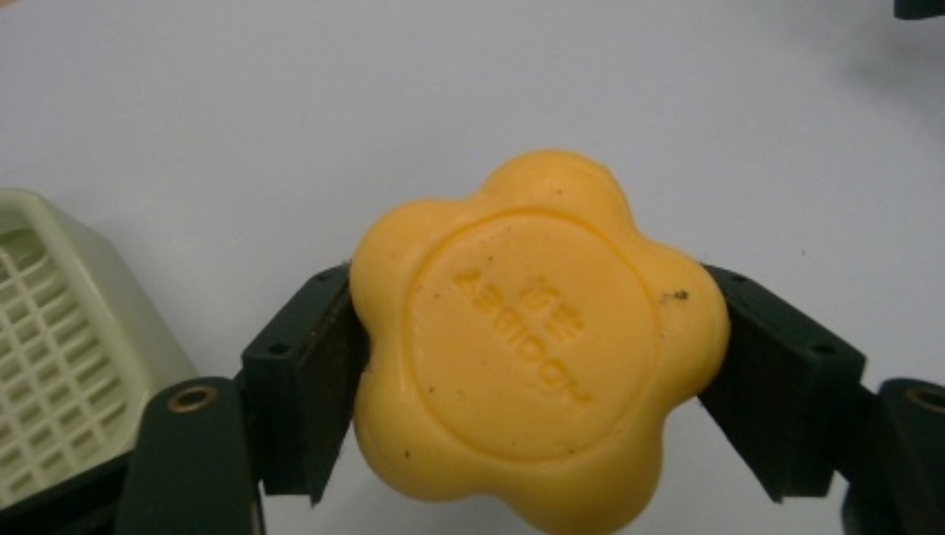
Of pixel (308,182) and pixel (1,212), pixel (308,182) is lower.
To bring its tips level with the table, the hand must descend 61 mm.
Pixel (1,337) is 16 mm above the table.
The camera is 164 mm above the table.
